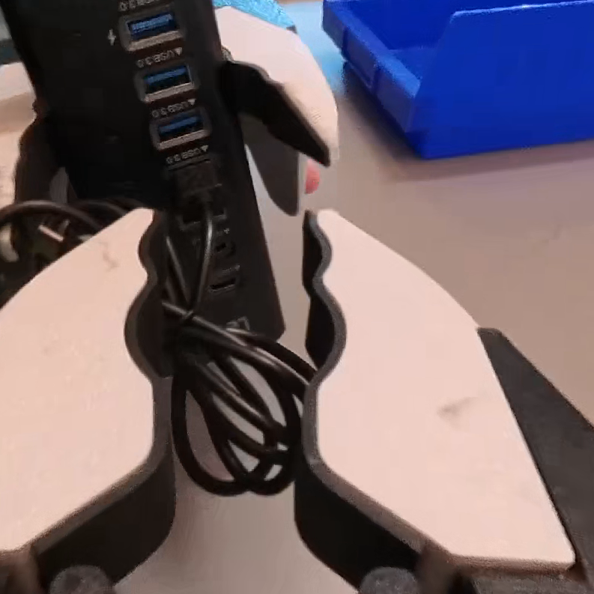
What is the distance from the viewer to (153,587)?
0.696ft

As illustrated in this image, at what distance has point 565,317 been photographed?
1.030ft

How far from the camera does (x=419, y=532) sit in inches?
2.71

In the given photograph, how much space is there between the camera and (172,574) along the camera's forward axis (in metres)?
0.21

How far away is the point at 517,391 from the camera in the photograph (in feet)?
0.29

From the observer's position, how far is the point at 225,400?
0.14 m

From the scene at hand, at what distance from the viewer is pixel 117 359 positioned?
86mm

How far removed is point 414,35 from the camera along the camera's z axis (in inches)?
21.61

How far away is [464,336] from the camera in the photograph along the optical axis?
96 millimetres
